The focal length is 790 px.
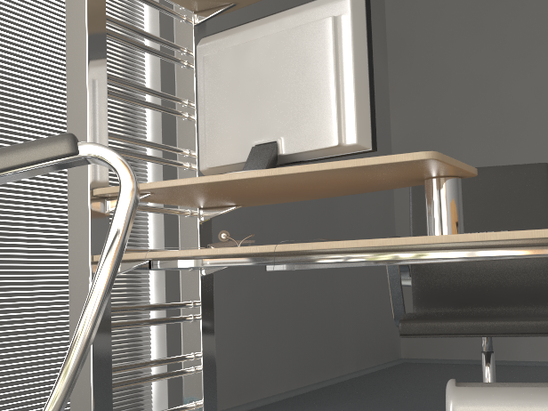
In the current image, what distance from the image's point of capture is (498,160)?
5.96m

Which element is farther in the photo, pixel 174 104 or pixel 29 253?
pixel 174 104

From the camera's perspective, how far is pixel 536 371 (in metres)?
5.39

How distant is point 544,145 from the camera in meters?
5.82

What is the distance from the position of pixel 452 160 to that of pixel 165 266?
2.21ft

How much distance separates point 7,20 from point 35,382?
135cm

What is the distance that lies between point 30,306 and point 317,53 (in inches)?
65.8

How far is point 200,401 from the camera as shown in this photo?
224 centimetres

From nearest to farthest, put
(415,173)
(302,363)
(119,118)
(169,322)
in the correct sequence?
1. (415,173)
2. (169,322)
3. (119,118)
4. (302,363)

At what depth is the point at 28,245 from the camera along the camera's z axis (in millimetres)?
2925

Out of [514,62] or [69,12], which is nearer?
[69,12]

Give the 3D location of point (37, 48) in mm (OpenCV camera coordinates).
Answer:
(-920, -612, 3046)

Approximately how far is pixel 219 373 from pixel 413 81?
3.33 metres

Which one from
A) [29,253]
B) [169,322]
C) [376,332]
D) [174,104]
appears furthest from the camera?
[376,332]

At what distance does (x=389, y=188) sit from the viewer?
193cm

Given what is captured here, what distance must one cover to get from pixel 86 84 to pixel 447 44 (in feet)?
15.6

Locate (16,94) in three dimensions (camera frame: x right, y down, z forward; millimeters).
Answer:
(-968, -416, 2933)

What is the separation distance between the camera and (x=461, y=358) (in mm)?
5991

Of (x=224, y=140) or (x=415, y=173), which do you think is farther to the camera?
(x=224, y=140)

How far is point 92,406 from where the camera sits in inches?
72.0

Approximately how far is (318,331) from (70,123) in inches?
128

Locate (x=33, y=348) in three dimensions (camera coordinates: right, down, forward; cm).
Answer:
(-90, 53, 290)

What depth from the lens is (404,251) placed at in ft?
5.54
